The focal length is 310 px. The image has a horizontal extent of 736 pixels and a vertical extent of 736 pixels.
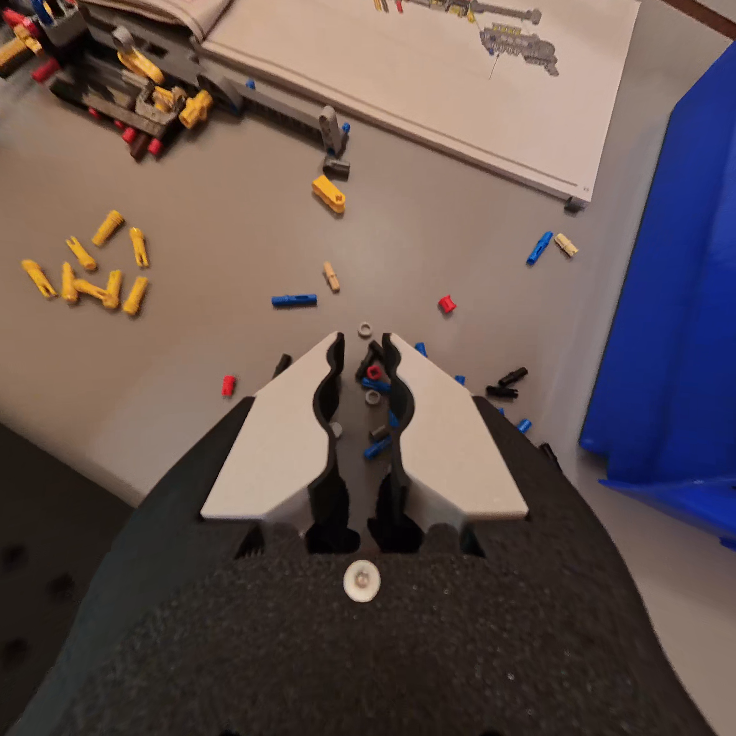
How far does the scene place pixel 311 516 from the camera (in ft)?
0.23

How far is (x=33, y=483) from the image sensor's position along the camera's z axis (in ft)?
0.42

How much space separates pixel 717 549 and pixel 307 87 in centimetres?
35.4

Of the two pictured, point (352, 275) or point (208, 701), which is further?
point (352, 275)

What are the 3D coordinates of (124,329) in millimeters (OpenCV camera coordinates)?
(-125, -20, 159)

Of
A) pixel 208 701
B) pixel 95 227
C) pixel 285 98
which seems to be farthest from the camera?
pixel 285 98

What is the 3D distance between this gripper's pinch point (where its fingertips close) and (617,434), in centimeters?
12.6

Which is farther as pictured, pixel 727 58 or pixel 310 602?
pixel 727 58

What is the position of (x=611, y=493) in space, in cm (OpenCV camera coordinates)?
(13.0, 6.7, 16.6)

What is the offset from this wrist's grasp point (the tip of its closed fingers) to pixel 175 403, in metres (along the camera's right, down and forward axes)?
(-0.095, 0.033, 0.002)

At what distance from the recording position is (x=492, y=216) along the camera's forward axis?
0.19 meters

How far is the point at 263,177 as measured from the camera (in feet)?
0.60

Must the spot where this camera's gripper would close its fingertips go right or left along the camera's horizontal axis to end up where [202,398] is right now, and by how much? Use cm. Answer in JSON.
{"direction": "left", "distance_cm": 8.3}

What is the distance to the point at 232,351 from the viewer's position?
0.531ft

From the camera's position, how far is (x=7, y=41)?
18.5cm

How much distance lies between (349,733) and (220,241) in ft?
0.64

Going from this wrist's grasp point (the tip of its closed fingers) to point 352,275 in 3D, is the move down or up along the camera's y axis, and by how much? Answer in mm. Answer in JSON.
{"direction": "up", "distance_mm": 38}

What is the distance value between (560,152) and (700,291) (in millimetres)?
133

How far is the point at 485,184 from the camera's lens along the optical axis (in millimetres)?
198

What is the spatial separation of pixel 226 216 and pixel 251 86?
0.09 metres

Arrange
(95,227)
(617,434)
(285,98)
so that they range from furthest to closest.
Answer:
(285,98) → (95,227) → (617,434)

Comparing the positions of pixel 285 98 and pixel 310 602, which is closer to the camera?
pixel 310 602

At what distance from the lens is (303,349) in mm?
166

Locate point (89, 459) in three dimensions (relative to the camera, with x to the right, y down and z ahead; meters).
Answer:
(-0.131, 0.043, 0.145)

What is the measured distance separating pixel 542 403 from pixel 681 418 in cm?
6.0

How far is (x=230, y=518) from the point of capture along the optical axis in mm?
63

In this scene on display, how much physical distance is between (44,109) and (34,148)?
2.8 cm
